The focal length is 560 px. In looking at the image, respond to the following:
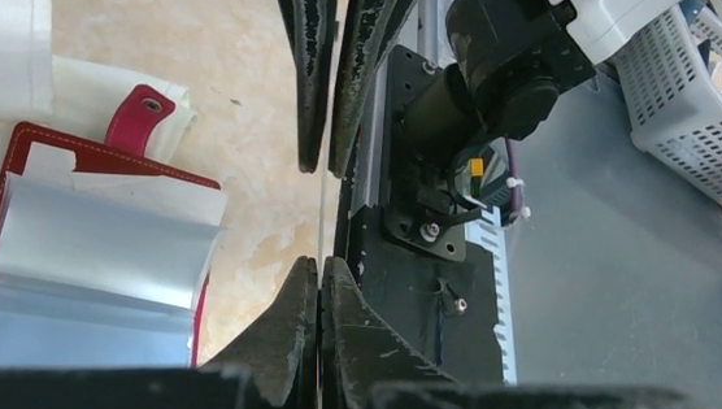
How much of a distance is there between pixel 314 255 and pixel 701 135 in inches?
19.78

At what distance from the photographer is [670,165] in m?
0.691

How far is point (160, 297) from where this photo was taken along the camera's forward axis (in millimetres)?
261

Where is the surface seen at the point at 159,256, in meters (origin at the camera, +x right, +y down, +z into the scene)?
(-0.094, 0.024, 0.256)

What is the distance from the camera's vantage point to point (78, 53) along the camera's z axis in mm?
310

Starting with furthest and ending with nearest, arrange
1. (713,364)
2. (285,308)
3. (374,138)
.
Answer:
(713,364), (374,138), (285,308)

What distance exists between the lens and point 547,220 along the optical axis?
0.501 metres

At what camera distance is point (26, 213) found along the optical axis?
222 millimetres

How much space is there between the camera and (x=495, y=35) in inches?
13.31

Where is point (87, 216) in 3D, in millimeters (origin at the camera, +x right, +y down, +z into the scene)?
(-118, 5, 233)

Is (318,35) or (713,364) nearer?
(318,35)

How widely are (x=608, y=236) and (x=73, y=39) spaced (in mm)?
480

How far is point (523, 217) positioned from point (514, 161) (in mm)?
53

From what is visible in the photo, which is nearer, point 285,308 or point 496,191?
point 285,308

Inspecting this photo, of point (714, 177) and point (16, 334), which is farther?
point (714, 177)

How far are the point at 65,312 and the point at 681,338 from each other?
52.2cm

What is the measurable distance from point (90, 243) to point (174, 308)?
52mm

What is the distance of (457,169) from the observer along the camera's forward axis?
1.385 feet

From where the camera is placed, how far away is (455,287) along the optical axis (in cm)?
38.7

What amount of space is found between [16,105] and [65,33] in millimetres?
99

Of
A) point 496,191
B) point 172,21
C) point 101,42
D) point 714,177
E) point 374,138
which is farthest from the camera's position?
point 714,177

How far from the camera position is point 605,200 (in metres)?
0.579

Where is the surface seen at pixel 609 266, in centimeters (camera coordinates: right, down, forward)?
(22.3, 5.6, 52.2)
